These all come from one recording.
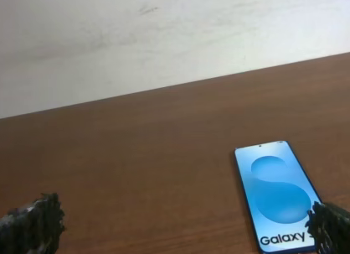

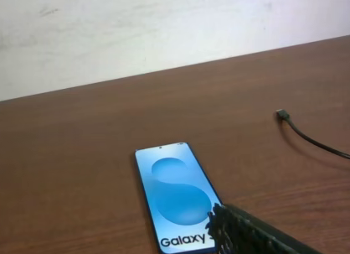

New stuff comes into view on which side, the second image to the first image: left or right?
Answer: left
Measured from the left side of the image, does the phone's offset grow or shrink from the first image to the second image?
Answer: shrink
